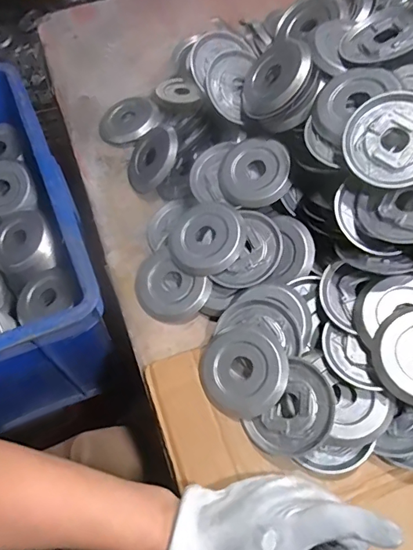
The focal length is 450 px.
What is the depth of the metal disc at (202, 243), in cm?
48.1
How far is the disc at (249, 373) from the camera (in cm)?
41.7
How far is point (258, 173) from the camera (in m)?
0.489
